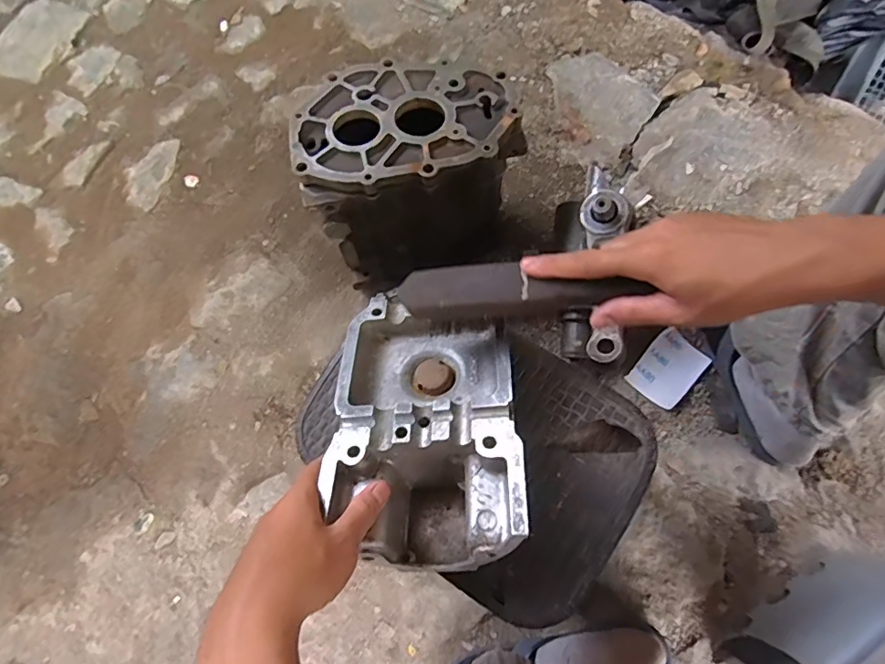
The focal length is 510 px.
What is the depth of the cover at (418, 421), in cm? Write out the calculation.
Edges: (394, 293), (395, 565)
Physical span ≈ 21.7 cm
Span in the image = sqrt((395 - 394)^2 + (565 - 293)^2) = 272 px
Depth = focal length * physical span / span in the image = 510 * 21.7 / 272 = 40.7 cm
